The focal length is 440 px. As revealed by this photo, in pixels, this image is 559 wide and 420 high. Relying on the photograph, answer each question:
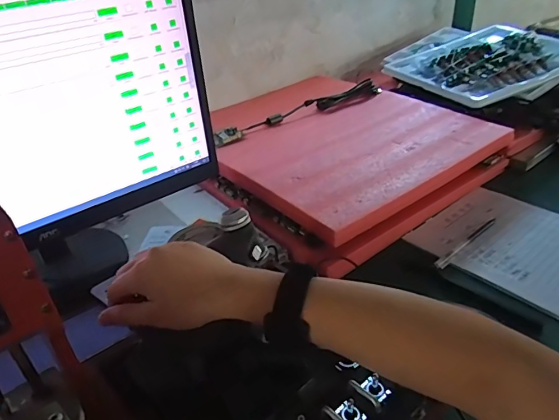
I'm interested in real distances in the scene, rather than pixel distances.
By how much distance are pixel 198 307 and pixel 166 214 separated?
1.264ft

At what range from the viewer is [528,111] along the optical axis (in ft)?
2.584

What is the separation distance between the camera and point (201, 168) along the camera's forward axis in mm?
673

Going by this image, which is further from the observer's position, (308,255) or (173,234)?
(173,234)

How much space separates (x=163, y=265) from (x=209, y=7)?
635 millimetres

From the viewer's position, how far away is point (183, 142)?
0.619m

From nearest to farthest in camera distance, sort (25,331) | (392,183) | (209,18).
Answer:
(25,331)
(392,183)
(209,18)

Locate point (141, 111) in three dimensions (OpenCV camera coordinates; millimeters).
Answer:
(-176, -125, 563)

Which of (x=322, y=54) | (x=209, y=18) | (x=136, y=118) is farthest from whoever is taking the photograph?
(x=322, y=54)

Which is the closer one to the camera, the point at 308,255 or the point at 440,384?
the point at 440,384

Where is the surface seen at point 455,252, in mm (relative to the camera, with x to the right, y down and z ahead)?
(242, 58, 600)

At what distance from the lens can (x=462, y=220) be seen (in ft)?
2.184

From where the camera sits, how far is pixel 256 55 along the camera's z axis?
0.918 metres

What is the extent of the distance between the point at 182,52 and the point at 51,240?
1.020ft

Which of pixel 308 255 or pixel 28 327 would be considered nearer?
pixel 28 327

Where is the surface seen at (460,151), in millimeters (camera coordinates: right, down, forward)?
(285, -93, 691)

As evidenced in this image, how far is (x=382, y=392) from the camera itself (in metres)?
0.368

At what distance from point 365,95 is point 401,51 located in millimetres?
254

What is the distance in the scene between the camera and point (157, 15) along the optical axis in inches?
20.72

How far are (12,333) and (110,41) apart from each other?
35.9cm

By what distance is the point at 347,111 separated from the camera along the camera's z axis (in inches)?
34.41

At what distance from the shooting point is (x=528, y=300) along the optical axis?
520 mm

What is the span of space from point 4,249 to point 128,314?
0.132 m
